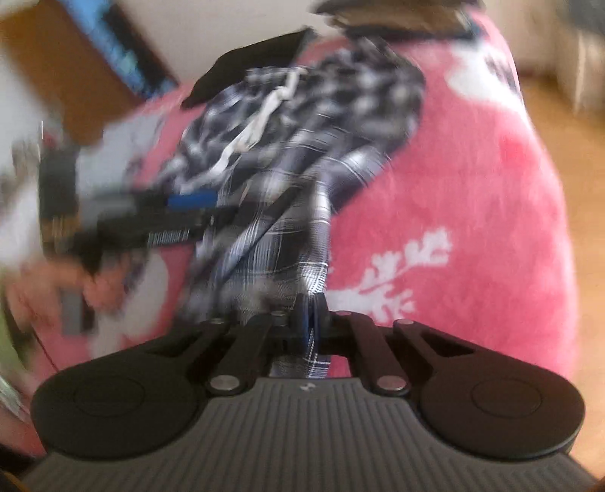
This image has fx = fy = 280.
- measured depth of the spot at (241, 165): 30.4 centimeters
- measured depth of the spot at (116, 384): 5.1 centimeters
- measured depth of the spot at (289, 4): 105.8 centimeters
- measured depth of the spot at (115, 404): 4.4 centimeters
- measured depth of the spot at (385, 247): 20.4 centimeters
- measured depth of the spot at (172, 136): 49.8 centimeters
- 3D distance between the spot at (241, 165) and the spot at (385, 247): 19.0 centimeters
